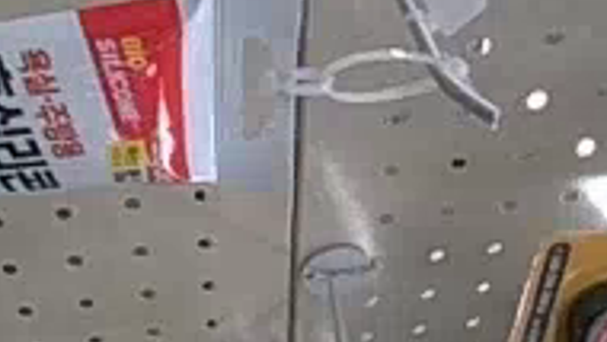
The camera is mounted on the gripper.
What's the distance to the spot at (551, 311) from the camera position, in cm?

27 centimetres.

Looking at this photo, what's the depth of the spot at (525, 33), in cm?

28 centimetres.

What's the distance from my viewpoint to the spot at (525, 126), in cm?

31 centimetres.

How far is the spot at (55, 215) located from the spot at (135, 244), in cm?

4 centimetres.

